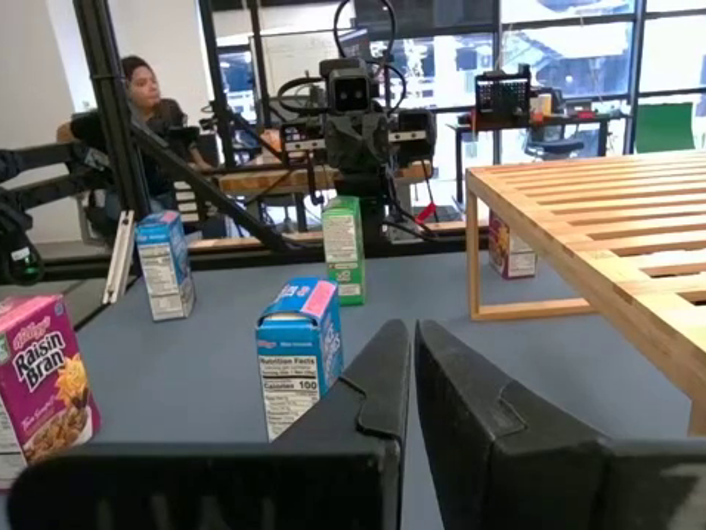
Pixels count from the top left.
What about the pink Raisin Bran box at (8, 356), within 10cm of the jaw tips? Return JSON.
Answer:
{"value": false}
